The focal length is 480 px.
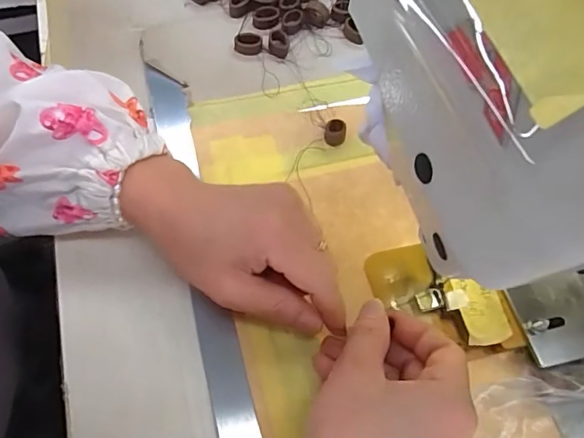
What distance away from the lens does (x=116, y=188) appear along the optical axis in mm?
257

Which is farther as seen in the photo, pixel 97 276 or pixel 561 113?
pixel 97 276

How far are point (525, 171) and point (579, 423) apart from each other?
217mm

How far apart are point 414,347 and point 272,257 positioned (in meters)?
0.087

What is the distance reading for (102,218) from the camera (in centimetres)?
27.3

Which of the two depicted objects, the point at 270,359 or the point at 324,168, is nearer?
the point at 270,359

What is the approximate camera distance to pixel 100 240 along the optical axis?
29.6cm

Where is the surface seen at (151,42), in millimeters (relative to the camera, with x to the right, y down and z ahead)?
(-110, -137, 367)

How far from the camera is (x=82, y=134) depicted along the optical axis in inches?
9.77

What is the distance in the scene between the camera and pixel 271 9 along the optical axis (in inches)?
14.71

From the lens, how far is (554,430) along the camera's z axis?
273 mm

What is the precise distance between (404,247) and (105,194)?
18.2 cm

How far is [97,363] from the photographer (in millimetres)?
262

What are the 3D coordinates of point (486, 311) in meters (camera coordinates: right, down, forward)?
(0.108, 0.052, 0.285)

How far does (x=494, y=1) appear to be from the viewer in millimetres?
111

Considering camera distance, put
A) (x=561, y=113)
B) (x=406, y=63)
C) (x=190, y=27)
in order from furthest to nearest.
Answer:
(x=190, y=27) > (x=406, y=63) > (x=561, y=113)

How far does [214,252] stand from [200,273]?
16 mm

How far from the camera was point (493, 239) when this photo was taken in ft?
0.488

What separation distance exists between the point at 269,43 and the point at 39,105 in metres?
0.191

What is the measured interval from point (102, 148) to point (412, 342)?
7.58 inches

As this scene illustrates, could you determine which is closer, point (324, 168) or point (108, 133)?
point (108, 133)

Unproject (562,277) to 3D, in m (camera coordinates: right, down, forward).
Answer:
(0.157, 0.034, 0.300)

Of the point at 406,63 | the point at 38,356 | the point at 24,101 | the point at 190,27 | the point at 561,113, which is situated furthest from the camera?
the point at 190,27
